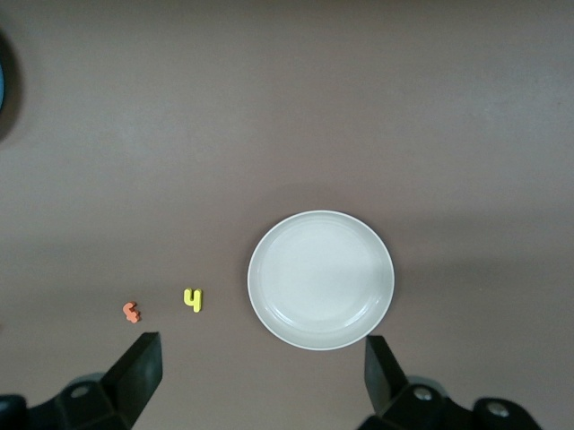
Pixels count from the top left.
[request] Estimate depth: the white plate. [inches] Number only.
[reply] 19.3
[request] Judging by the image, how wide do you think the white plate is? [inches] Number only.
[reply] 7.8
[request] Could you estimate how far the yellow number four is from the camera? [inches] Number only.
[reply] 20.0
